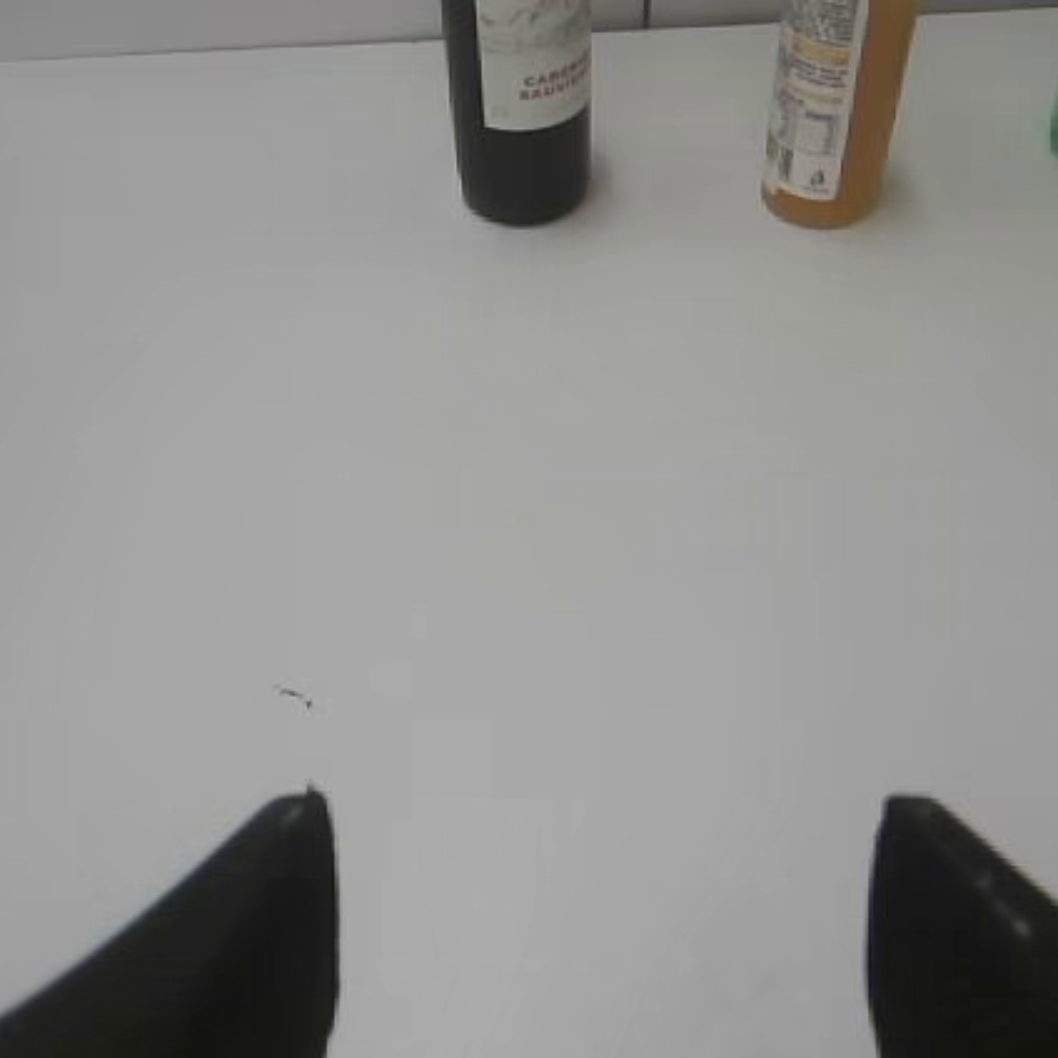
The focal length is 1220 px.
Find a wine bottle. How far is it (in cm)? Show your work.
Pixel: (517, 51)
Endpoints: (452, 112), (587, 112)
Apparent span = 587 - 452 = 135 px
True span ≈ 5.7 cm
Depth = focal length × true span / apparent span = 1220 × 5.7 / 135 = 51.5 cm
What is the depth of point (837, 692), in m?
0.388
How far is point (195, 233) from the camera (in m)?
0.541
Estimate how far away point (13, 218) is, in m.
0.544
